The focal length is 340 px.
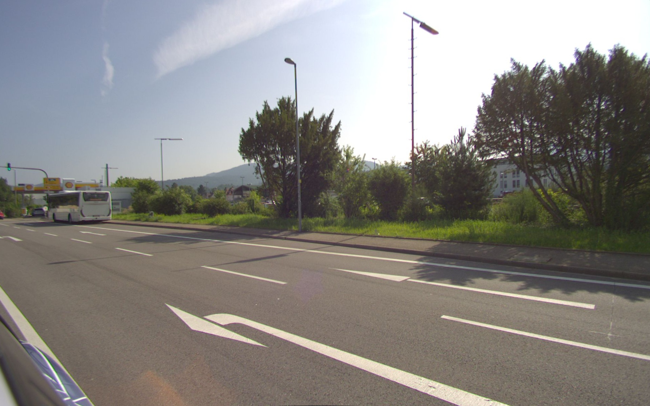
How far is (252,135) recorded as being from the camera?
2037cm

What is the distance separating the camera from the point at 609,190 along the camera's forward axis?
10.7 metres

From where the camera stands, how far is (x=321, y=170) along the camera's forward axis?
1938 cm

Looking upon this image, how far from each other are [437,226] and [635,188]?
686 centimetres

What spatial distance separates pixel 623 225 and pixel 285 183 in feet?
51.4

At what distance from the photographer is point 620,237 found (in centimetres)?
928

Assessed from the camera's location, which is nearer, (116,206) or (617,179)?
(617,179)

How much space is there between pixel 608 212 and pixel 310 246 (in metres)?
10.1

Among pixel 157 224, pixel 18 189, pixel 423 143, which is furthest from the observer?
pixel 18 189

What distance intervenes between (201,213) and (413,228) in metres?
25.4

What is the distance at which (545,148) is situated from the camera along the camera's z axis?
1162cm

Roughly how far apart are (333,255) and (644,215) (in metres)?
9.20

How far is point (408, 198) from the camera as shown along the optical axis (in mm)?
16221

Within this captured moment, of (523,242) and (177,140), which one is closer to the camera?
(523,242)

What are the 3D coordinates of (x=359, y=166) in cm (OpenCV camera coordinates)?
(222, -192, 1898)

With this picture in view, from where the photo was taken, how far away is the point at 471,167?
15543mm

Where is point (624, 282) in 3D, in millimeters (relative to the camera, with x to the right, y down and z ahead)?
(5552, 1422, 6162)

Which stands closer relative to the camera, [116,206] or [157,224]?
[157,224]

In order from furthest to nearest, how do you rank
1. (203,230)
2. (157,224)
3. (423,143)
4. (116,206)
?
(116,206) → (423,143) → (157,224) → (203,230)

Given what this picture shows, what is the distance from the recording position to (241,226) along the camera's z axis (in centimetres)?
2039

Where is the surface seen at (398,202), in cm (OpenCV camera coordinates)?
(396, 2, 1701)

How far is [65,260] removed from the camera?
980 cm

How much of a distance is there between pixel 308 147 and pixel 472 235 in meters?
10.1
